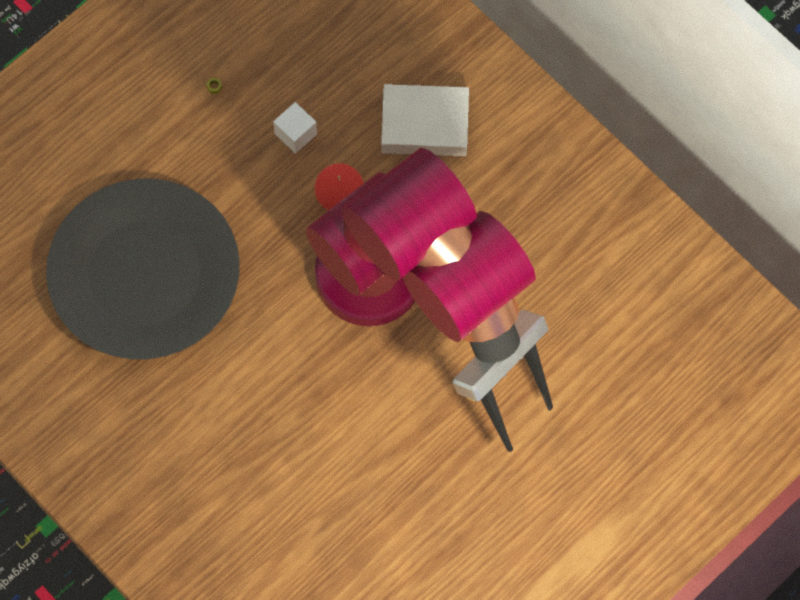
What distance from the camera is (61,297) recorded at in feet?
11.050

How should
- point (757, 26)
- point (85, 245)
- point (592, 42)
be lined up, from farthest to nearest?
point (592, 42) → point (85, 245) → point (757, 26)

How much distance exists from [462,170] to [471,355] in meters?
0.266

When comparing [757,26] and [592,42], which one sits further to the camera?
[592,42]

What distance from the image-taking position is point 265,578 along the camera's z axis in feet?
10.688

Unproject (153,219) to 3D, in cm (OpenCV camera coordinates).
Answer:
(-33.3, -10.9, 342.1)

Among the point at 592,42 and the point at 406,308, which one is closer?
the point at 406,308

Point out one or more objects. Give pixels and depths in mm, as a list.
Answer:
- block [295, 127]: 3428 mm
- plate [142, 269]: 3397 mm

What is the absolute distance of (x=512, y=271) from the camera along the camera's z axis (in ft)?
9.882

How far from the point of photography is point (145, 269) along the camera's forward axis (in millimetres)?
3397

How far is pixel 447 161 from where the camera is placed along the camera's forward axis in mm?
3456

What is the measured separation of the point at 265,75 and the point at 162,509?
0.632m

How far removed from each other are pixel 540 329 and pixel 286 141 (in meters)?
0.518

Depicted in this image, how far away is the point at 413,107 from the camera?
3448 millimetres

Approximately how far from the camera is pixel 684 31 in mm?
3367

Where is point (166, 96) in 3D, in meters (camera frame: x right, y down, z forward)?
(-0.322, -0.280, 3.488)

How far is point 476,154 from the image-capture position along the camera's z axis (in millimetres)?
3459

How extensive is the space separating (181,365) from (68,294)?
18.0 centimetres
